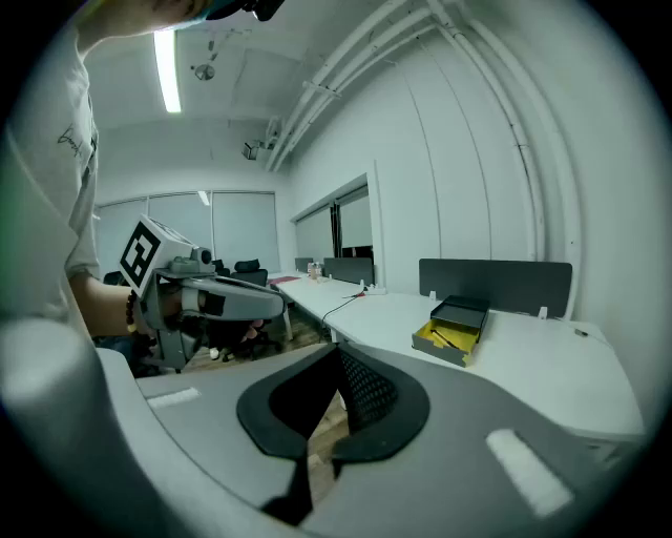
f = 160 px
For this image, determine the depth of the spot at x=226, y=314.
132 mm
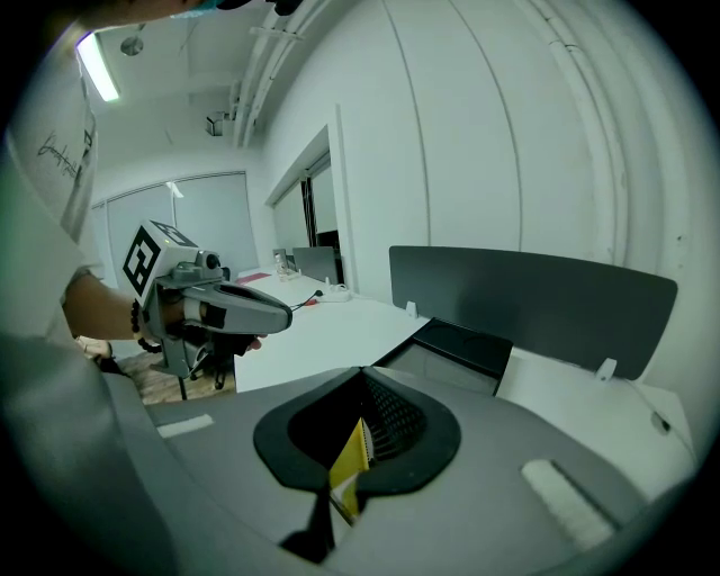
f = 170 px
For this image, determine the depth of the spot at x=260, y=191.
2358 mm
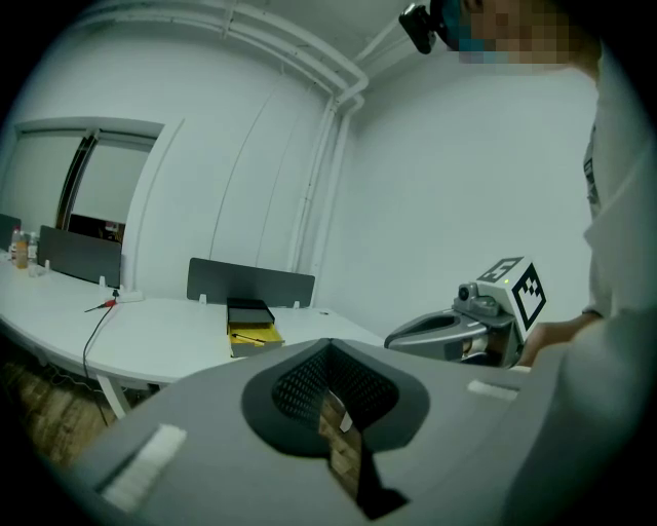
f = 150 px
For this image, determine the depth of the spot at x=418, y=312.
746 mm
